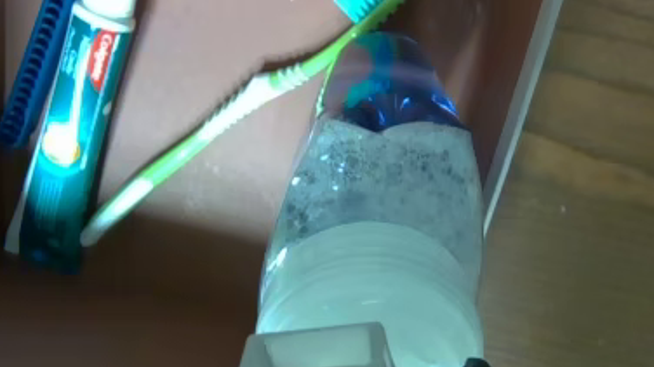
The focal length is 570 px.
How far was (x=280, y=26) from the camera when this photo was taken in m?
0.225

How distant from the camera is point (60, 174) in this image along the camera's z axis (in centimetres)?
24.0

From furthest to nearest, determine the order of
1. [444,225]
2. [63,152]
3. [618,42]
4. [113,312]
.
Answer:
[113,312] → [63,152] → [618,42] → [444,225]

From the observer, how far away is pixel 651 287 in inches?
9.75

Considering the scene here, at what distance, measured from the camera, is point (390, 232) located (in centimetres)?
11.3

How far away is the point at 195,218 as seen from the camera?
0.258 metres

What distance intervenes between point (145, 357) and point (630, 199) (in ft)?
0.707

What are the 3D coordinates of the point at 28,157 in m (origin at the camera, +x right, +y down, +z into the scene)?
(-0.128, -0.011, 0.253)

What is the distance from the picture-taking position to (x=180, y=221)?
25.9 cm

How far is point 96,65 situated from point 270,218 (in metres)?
0.092

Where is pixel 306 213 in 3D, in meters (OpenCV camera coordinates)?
(-0.004, 0.006, 0.124)

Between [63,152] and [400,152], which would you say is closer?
[400,152]

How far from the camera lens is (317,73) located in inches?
8.96

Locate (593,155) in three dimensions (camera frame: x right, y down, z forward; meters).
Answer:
(0.113, -0.012, 0.231)

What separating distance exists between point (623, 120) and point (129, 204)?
21.4 cm

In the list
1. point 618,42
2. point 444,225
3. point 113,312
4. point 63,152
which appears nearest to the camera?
point 444,225

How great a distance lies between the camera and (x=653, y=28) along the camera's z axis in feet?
0.693

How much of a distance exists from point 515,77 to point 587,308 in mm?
154

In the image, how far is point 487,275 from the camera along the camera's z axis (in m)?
0.255

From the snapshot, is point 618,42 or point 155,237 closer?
point 618,42

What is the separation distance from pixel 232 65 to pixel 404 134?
0.401 feet

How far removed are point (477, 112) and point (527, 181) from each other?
0.170 ft

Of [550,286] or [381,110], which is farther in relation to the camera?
[550,286]
